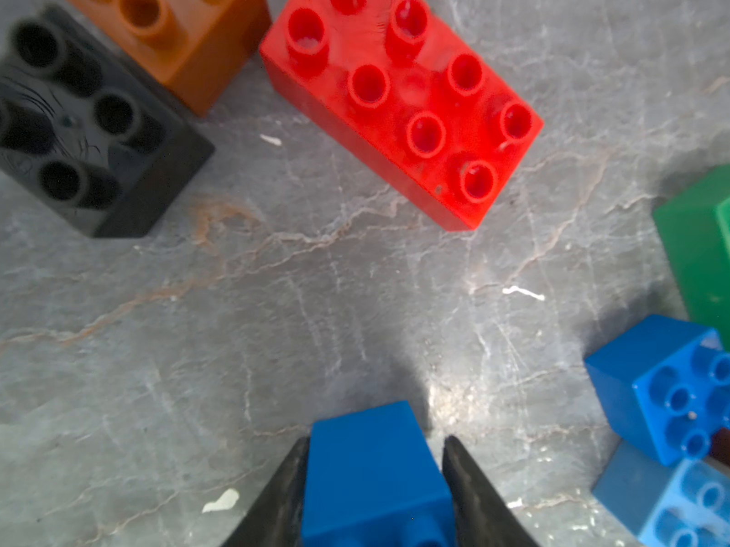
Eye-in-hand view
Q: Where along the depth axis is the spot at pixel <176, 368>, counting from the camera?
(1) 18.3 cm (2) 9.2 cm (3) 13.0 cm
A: 2
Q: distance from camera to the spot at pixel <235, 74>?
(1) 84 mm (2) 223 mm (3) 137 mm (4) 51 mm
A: 1
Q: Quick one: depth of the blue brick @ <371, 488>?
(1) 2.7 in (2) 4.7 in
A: 1
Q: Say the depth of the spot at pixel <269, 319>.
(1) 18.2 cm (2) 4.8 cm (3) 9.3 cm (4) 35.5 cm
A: 3
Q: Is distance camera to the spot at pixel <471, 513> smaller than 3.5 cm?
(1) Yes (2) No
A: 2
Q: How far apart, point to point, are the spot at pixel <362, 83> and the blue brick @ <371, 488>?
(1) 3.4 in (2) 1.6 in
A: 1
